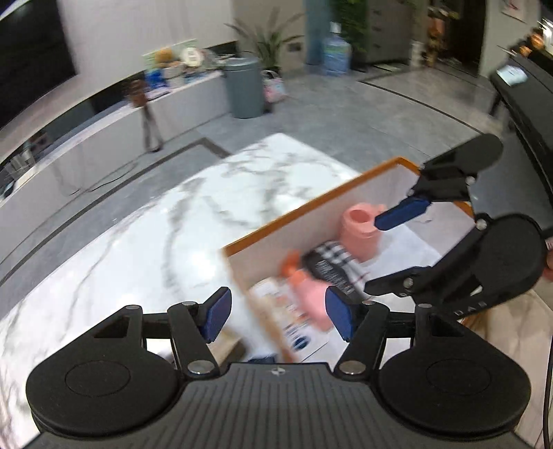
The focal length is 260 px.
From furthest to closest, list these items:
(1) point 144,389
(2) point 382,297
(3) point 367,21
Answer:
(3) point 367,21 → (2) point 382,297 → (1) point 144,389

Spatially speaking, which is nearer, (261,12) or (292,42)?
(261,12)

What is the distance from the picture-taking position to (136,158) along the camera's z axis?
1.43m

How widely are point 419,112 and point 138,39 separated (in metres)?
2.02

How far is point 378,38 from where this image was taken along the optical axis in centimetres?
201.6

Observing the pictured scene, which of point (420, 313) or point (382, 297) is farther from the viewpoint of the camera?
point (382, 297)

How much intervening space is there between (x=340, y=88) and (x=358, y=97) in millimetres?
219

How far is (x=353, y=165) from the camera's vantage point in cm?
116.3

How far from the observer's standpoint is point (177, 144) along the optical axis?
1477 millimetres

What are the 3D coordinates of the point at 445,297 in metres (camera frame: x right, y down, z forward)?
(0.096, 0.038, 0.121)

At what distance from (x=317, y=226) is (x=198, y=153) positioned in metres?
1.24

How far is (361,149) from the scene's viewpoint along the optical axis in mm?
1250

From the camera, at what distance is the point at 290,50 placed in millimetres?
1937

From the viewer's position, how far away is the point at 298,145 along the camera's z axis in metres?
0.57

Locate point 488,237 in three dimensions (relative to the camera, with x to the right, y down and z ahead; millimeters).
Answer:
(116, 4, 107)

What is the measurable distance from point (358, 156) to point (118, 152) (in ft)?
4.58

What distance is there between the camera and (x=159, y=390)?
0.05 meters

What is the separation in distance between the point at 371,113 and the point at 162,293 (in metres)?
1.71

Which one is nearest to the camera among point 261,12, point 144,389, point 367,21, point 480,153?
point 144,389

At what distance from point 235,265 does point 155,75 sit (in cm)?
171.1

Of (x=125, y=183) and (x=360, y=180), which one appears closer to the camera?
(x=360, y=180)

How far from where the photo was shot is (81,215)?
3.802ft

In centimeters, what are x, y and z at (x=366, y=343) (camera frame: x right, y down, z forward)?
(2.8, 3.5, 7.1)
